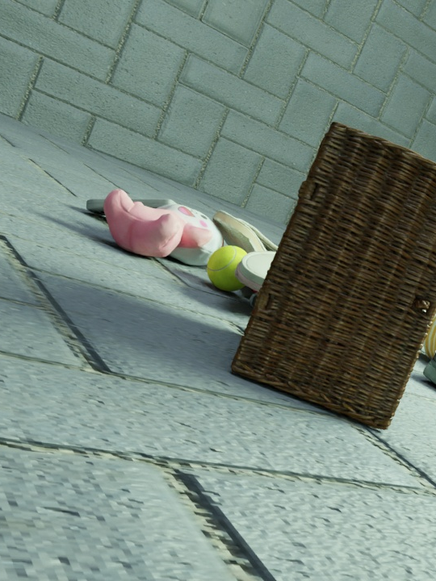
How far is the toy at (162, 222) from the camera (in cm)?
110.8
